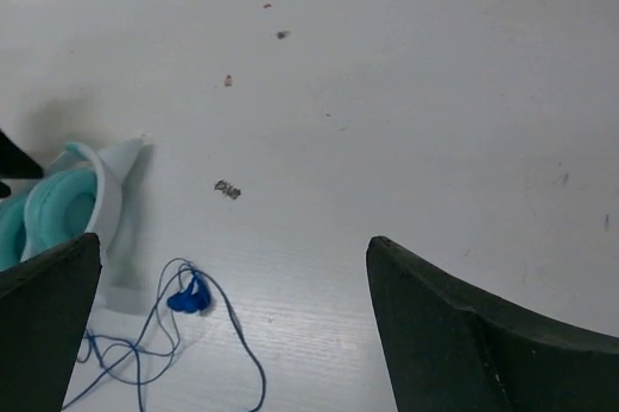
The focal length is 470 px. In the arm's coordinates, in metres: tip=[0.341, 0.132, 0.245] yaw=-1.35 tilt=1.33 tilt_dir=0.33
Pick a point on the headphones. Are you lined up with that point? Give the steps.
Headphones: at (76, 201)
Spot straight below the gripper: (372, 333)
Gap right in the image ~ -0.244 m
Gap up in the image ~ 0.122 m
Image right, in the arm's axes = (cos(yaw), sin(yaw)) = (cos(-1.35), sin(-1.35)) = (0.219, -0.976)
Image up, in the arm's axes = (-sin(yaw), cos(yaw)) = (0.976, 0.219)
Move = gap right * image right + gap up * image up = -0.244 * (0.219, -0.976) + 0.122 * (0.976, 0.219) = (0.066, 0.265) m
Goal = tip + move = (0.341, 0.132) + (0.066, 0.265) = (0.407, 0.397) m
Length of the move = sqrt(0.066**2 + 0.265**2) = 0.273 m
Lined up (within 0.02 m)? 0.273 >= 0.02, so no
